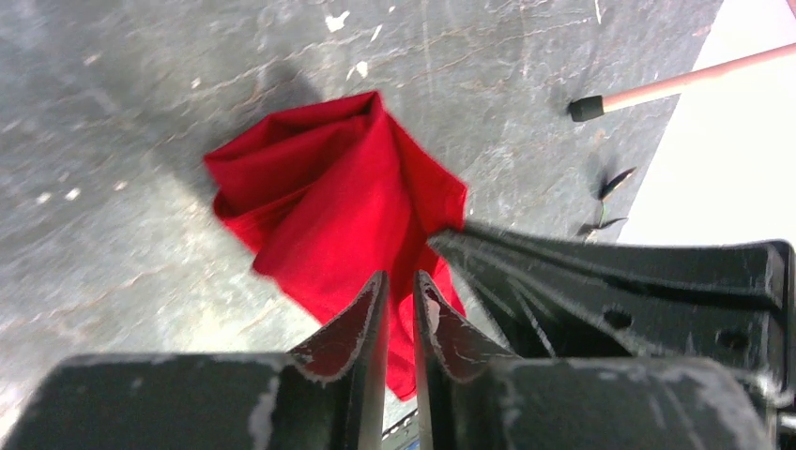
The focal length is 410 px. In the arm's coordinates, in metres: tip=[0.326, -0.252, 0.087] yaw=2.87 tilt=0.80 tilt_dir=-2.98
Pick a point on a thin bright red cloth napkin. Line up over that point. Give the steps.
Thin bright red cloth napkin: at (335, 199)
Where the gripper would land: (342, 238)
Offset right in the image ≈ -0.001 m
Offset up in the image ≈ 0.019 m
Image right, in the arm's axes = (cos(yaw), sin(yaw)) = (cos(2.87), sin(2.87)) = (-0.963, 0.268)
Image up, in the arm's axes = (-sin(yaw), cos(yaw)) = (-0.268, -0.963)
Move = offset right × image right + offset up × image up = -0.001 × (-0.963, 0.268) + 0.019 × (-0.268, -0.963) = (-0.004, -0.019) m
Goal = tip + move = (0.326, -0.252) + (-0.004, -0.019) = (0.322, -0.271) m
Length of the move = √((-0.004)² + (-0.019)²) = 0.019 m
Lined up before the move (within 0.02 m)? 0.019 < 0.02, so yes
